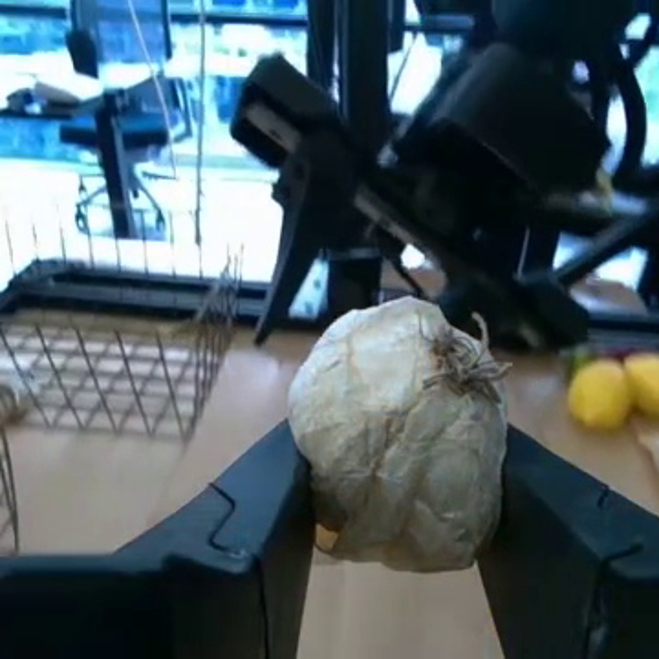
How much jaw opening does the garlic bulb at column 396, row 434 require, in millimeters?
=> approx. 31 millimeters
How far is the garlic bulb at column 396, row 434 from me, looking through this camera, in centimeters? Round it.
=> approx. 8 centimeters
